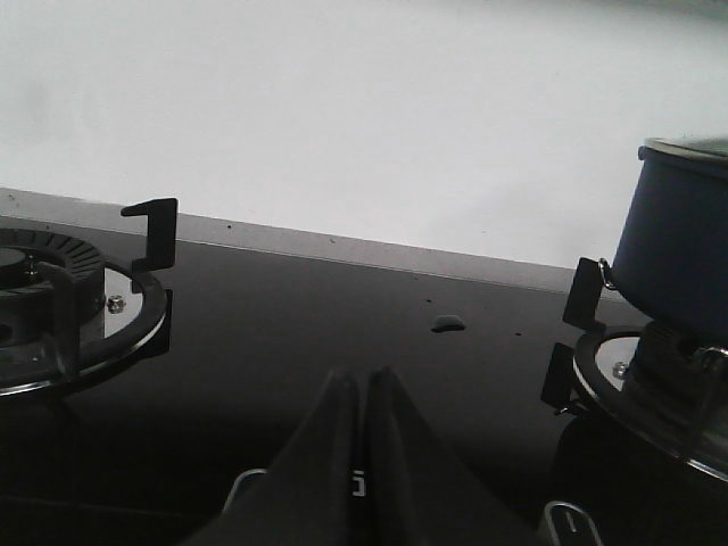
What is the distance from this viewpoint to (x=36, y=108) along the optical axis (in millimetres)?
523

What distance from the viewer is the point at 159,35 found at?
1.661ft

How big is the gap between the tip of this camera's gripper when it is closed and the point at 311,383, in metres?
0.194

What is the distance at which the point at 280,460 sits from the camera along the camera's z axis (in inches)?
3.10

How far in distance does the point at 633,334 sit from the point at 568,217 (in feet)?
0.664

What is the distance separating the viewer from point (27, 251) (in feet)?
1.111

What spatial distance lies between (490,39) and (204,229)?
32.0cm

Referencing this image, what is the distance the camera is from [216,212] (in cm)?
56.3

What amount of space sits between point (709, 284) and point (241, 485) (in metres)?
0.232

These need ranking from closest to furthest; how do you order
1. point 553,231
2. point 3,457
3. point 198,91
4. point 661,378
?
point 3,457
point 661,378
point 198,91
point 553,231

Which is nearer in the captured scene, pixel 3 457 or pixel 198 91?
pixel 3 457

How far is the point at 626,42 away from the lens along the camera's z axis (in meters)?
0.528

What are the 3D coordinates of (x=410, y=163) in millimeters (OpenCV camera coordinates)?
(45, -87, 555)

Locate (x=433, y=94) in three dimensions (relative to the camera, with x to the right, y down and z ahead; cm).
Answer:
(6.6, -14.8, 53.5)

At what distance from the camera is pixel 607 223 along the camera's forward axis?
583mm

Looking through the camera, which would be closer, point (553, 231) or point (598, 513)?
point (598, 513)

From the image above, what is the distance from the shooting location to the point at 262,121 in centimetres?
53.5

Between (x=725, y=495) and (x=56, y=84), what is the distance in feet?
1.905

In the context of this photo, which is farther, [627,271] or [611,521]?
[627,271]

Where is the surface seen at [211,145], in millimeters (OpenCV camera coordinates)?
(-148, -101, 540)

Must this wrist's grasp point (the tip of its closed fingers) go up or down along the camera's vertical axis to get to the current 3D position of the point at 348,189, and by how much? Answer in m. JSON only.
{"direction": "up", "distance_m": 0.094}

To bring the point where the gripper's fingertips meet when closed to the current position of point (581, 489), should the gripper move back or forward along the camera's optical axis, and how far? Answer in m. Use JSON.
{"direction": "forward", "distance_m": 0.137}

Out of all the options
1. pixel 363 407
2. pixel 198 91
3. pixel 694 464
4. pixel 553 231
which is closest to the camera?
pixel 363 407

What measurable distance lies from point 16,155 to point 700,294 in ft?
1.870

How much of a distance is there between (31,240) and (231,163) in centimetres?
22.7

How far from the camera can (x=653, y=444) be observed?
0.293 m

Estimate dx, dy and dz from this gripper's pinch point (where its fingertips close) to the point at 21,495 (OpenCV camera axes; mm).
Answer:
(-127, 57, 92)
